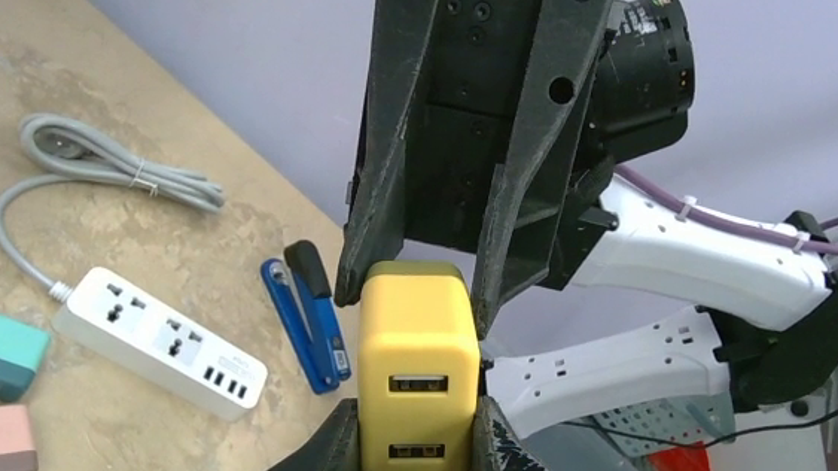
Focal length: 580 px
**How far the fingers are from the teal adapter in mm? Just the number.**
354

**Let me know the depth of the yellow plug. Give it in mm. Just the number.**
118

